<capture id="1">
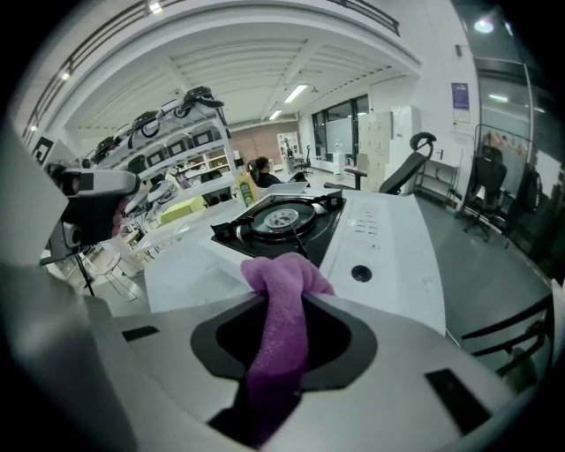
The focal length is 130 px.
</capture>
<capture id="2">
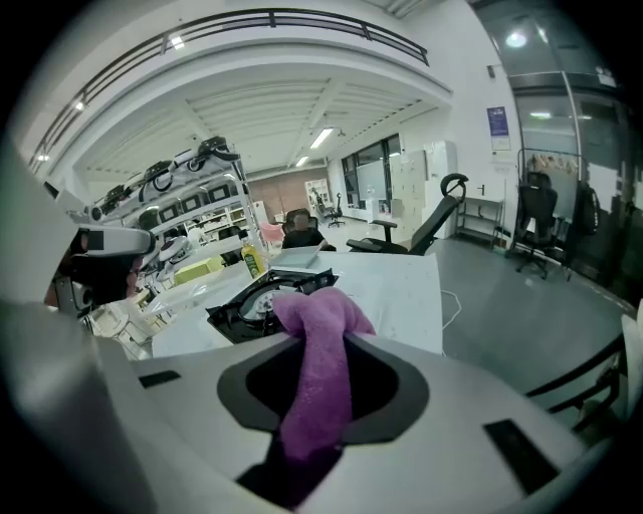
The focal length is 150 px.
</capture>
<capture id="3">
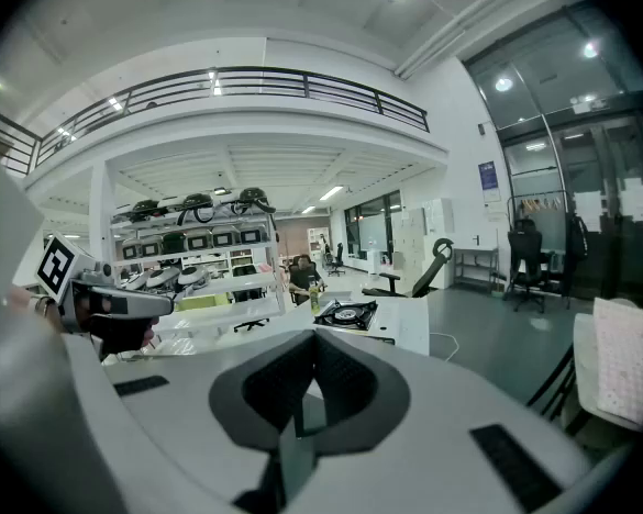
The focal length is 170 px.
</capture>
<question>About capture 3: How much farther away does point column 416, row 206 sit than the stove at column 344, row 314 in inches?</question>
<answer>109.7in</answer>
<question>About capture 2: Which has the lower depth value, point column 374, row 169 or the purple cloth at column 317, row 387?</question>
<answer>the purple cloth at column 317, row 387</answer>
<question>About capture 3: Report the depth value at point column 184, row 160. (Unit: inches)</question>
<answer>75.2in</answer>
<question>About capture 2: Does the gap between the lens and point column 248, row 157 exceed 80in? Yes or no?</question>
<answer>yes</answer>
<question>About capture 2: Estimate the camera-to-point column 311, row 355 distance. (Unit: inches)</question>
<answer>2.9in</answer>
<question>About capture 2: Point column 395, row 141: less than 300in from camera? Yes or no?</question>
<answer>yes</answer>
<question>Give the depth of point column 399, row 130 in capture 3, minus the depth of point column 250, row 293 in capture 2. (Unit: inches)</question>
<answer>65.2in</answer>
